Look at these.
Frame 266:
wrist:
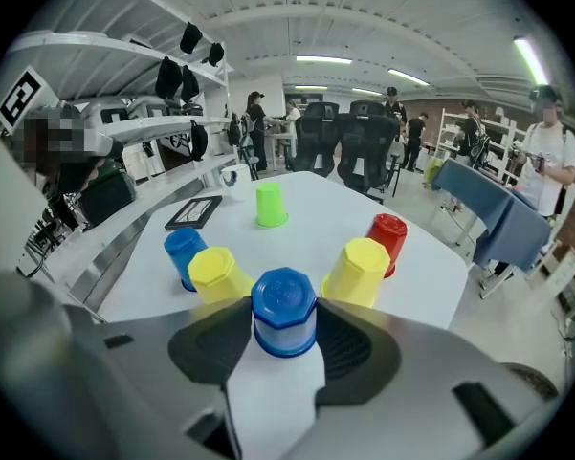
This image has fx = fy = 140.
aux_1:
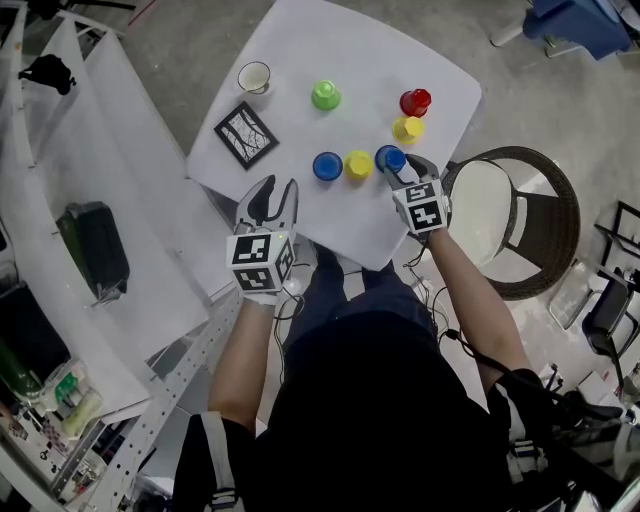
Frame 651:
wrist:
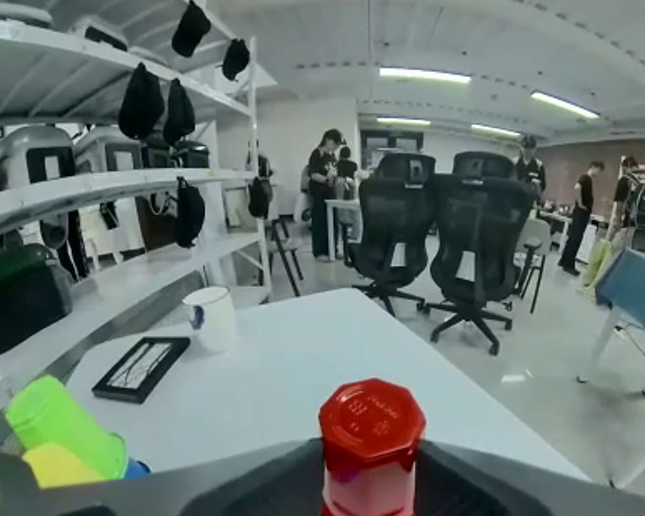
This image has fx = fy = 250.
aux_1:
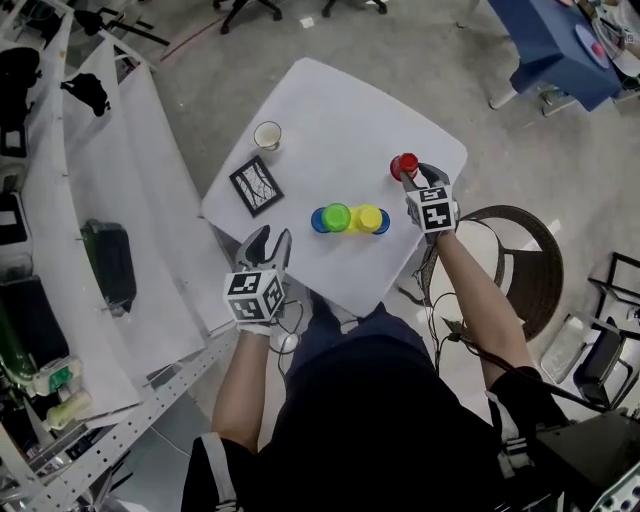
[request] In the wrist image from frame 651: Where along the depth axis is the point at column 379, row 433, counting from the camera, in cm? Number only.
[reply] 8.1
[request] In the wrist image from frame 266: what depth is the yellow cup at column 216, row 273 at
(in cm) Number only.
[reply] 12.1
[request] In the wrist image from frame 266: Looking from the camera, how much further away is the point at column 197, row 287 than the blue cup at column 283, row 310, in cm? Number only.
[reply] 2.7
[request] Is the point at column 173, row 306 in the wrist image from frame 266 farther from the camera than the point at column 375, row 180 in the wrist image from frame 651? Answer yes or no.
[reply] No
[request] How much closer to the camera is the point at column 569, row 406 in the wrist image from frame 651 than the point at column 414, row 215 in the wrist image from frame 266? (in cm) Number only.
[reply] 77.0
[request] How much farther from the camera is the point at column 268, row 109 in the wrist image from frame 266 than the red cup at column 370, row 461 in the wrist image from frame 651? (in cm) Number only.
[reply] 391.3
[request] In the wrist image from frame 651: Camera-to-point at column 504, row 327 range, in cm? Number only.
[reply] 148.6
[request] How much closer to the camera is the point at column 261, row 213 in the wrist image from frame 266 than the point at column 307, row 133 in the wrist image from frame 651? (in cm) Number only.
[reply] 474.7
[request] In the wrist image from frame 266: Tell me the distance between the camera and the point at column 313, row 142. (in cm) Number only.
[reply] 127.4
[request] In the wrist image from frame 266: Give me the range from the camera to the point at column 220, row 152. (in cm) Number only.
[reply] 407.3
